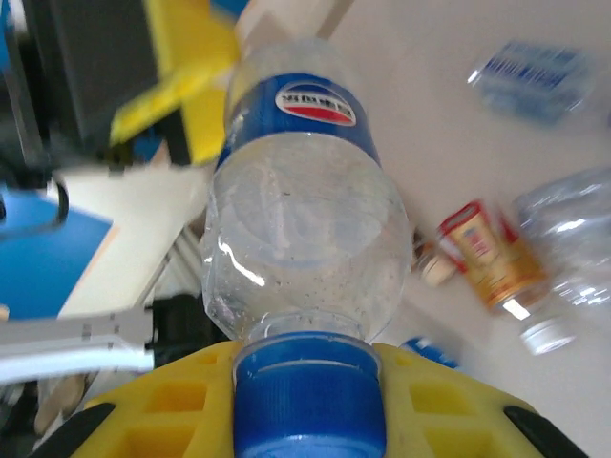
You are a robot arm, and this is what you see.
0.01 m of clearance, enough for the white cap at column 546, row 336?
No.
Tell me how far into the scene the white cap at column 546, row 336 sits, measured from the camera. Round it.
28 cm.
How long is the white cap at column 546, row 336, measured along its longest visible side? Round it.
3 cm.
